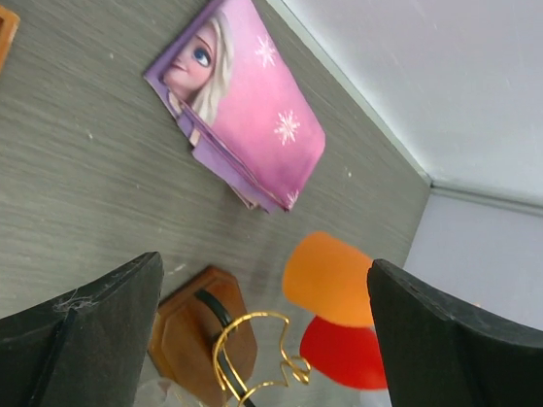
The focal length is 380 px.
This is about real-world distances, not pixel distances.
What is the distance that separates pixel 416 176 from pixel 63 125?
756 mm

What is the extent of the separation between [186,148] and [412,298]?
0.346 meters

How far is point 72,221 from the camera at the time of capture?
341 millimetres

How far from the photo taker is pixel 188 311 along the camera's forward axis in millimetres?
445

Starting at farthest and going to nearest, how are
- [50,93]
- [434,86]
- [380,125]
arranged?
[380,125] > [434,86] > [50,93]

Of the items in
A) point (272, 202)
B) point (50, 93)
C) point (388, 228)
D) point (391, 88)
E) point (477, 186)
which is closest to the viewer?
point (50, 93)

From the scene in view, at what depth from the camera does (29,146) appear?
303mm

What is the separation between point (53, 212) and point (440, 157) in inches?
29.34

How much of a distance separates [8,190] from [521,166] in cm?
79.3

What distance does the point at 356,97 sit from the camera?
62.8 cm

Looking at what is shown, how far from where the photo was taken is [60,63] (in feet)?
1.009

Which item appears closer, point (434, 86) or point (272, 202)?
point (272, 202)

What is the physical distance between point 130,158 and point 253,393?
43.6cm

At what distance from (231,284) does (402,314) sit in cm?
39.9

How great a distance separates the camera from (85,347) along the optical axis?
0.277 ft

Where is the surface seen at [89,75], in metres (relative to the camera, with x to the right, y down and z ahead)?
(-0.155, -0.109, 0.325)

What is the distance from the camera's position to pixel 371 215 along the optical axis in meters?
0.760

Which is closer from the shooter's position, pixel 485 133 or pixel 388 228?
pixel 485 133

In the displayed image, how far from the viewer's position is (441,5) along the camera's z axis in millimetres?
397

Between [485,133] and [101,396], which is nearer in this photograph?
[101,396]

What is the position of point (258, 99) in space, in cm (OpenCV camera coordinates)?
(-1.4, -11.7, 43.3)

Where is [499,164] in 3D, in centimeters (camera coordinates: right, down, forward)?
(44.1, -7.5, 73.5)

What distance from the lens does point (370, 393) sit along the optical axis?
956 mm
